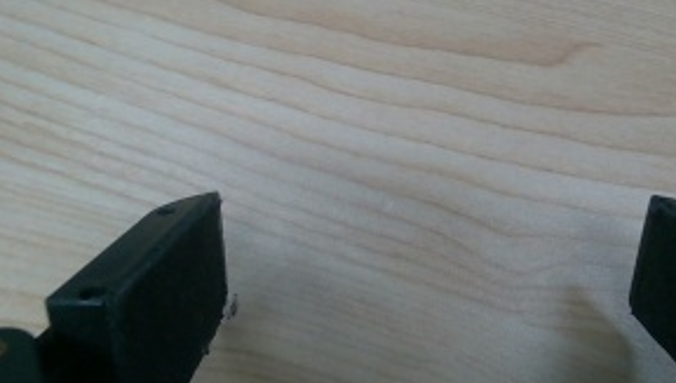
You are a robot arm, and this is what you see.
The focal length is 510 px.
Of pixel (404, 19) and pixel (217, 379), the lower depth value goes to pixel (217, 379).
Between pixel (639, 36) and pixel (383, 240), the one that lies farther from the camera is pixel (639, 36).
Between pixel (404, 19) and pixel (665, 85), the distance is 74 mm.
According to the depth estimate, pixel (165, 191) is 125 mm from the camera.
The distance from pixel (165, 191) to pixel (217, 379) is 47 mm.
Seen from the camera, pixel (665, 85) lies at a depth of 132 mm.
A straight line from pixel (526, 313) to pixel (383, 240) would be 34 mm long.
